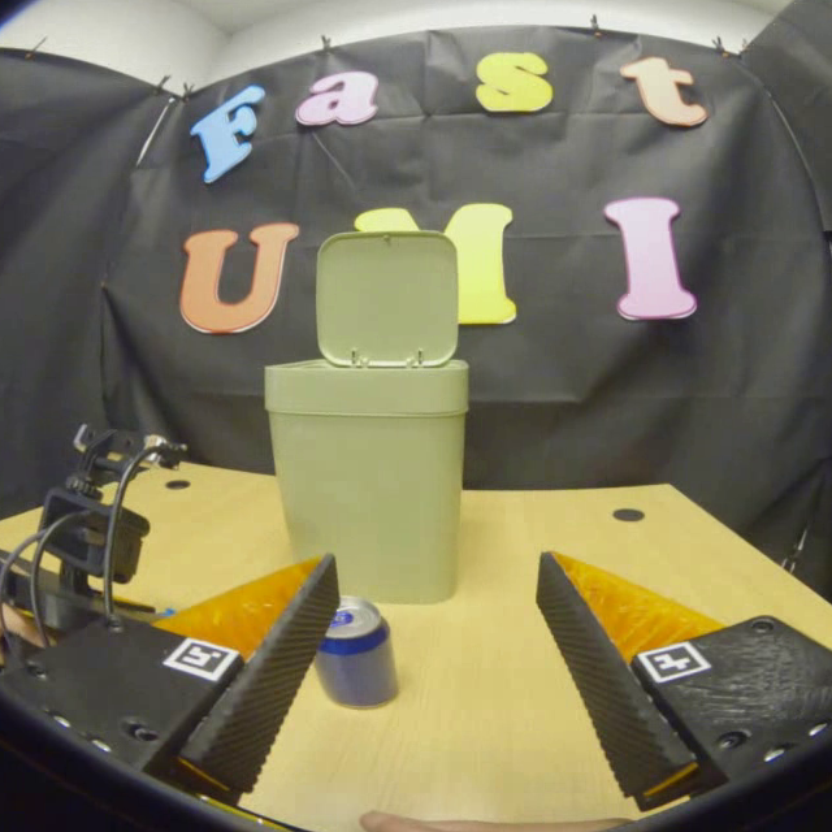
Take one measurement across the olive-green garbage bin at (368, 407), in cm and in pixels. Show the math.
Actual size ≈ 18.5 cm
Opposite edges: (269, 417), (464, 417)
Size in pixels = 464 − 269 = 195 px
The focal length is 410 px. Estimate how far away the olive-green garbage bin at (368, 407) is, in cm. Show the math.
Distance = focal length × actual size ÷ size in pixels = 410 × 18.5 ÷ 195 = 38.9 cm
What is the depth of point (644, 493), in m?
0.720
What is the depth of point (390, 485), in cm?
37.8
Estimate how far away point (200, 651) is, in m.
0.061
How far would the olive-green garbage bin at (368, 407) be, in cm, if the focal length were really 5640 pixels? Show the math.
Distance = focal length × actual size ÷ size in pixels = 5640 × 18.5 ÷ 195 = 535.1 cm
